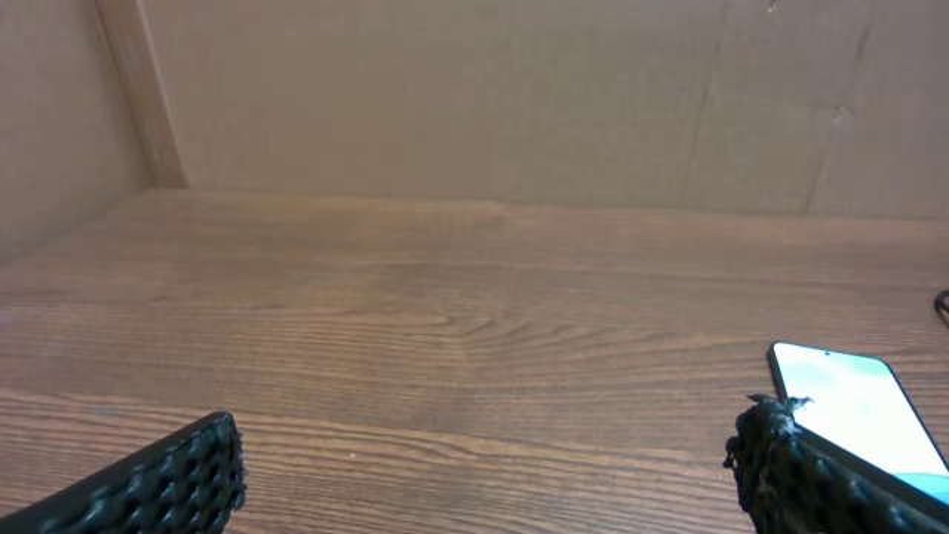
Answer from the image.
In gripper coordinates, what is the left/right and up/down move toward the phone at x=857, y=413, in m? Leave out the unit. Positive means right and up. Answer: (0.243, -0.144)
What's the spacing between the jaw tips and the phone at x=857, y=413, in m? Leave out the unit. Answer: 0.325
